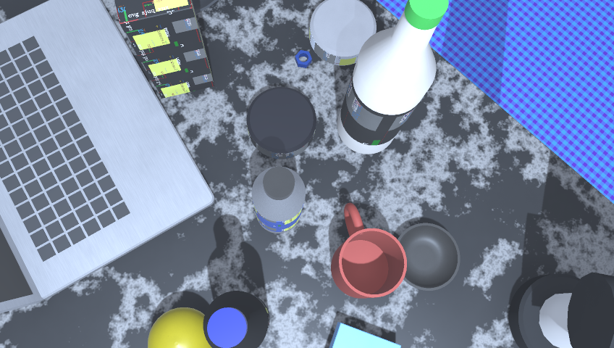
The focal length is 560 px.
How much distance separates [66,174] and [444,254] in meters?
0.466

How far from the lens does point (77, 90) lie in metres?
0.692

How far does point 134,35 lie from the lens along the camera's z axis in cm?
54.4

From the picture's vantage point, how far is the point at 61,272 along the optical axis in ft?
2.102

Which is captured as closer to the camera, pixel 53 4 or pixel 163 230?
pixel 163 230

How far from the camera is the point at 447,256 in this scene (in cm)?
67.2

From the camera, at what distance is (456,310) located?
0.666 meters

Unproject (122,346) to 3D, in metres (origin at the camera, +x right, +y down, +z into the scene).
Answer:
(-0.211, 0.198, 0.637)

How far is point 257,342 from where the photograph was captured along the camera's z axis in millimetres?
505

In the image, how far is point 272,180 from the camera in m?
0.521

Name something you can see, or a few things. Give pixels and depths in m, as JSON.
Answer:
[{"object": "laptop", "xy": [81, 152], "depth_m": 0.674}, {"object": "can", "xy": [281, 122], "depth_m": 0.672}, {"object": "bottle", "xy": [278, 199], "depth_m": 0.524}, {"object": "nut", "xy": [303, 54], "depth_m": 0.726}]

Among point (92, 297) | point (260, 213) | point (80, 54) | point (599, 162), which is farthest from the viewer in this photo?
point (599, 162)

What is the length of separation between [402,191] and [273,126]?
0.591 feet

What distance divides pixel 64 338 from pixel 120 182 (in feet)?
0.617

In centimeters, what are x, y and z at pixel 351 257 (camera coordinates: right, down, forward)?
(5.4, 10.1, 67.0)

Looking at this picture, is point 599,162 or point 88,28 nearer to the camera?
point 88,28

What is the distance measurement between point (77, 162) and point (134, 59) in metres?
0.148

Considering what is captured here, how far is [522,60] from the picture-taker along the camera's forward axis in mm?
1707
